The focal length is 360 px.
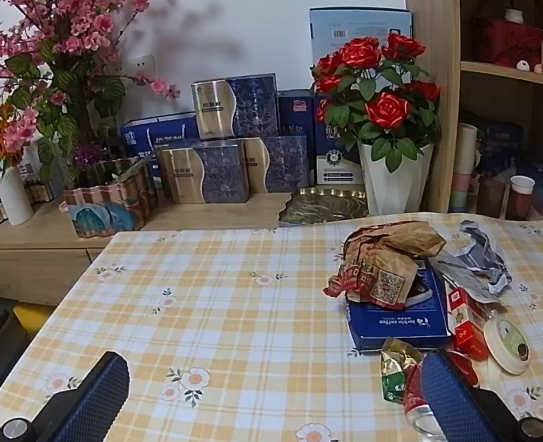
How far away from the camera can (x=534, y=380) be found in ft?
1.165

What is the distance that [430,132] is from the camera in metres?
0.703

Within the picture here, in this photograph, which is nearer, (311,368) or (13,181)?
(311,368)

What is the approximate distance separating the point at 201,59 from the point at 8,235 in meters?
0.855

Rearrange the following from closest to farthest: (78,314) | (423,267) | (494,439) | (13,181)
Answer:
(494,439)
(423,267)
(78,314)
(13,181)

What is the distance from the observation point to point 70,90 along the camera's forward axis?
2.881 feet

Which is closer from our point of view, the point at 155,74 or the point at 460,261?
the point at 460,261

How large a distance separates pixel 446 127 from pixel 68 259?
1.011 m

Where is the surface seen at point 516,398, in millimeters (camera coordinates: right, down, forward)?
(314, 219, 340)

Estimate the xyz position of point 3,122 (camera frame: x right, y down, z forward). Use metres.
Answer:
(-0.874, -0.343, 0.915)

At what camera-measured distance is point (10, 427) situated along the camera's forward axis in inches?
2.31

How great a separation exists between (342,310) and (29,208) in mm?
1124

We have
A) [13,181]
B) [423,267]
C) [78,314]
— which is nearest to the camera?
[423,267]

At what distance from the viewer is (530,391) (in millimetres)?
342

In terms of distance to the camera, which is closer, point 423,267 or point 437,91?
point 423,267

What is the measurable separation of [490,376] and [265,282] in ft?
1.281

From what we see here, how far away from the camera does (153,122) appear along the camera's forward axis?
3.376 ft

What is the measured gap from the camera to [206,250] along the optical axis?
719 mm

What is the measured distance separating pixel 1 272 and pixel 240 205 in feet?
2.891

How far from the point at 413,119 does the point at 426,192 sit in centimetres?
22.3

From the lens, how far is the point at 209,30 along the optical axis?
964 mm

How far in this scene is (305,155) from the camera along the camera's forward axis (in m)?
0.948

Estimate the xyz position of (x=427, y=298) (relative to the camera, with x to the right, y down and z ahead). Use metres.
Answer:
(0.211, 0.102, 0.447)
